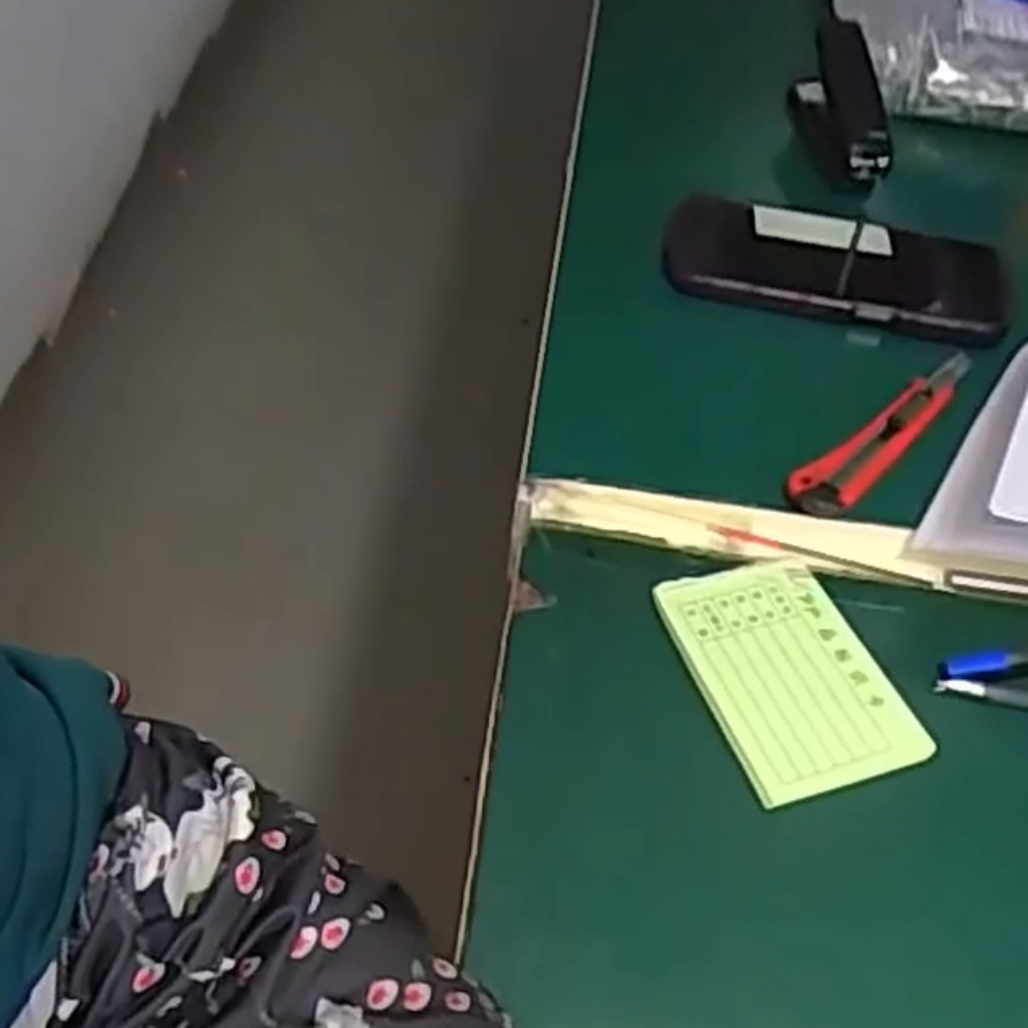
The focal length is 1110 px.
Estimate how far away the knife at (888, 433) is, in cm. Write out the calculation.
Edges: (789, 504), (970, 366)
Physical size parallel to the image plane ≈ 10.1 cm
Apparent size = √((970 - 789)² + (504 - 366)²) = 228 px
Distance from the camera = focal length × physical size / apparent size = 1110 × 10.1 / 228 = 49.2 cm
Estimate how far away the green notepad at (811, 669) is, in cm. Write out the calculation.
Edges: (731, 568), (850, 786)
Physical size parallel to the image plane ≈ 9.3 cm
Apparent size = √((850 - 731)² + (786 - 568)²) = 248 px
Distance from the camera = focal length × physical size / apparent size = 1110 × 9.3 / 248 = 41.6 cm
